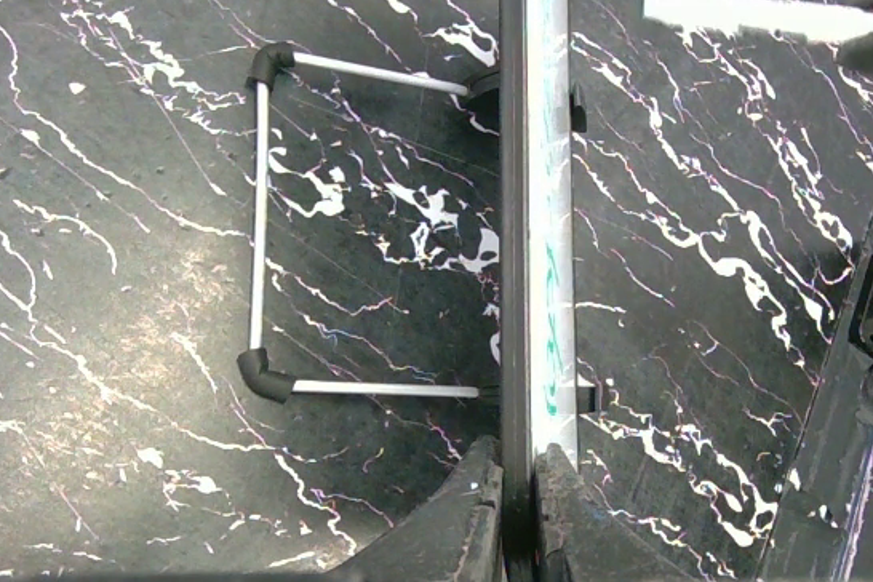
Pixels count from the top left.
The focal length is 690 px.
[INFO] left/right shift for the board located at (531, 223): 0.3 cm to the right
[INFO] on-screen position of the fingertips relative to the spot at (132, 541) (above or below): above
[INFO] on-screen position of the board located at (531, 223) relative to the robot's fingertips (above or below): above
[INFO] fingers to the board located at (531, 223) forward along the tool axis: 2.6 cm
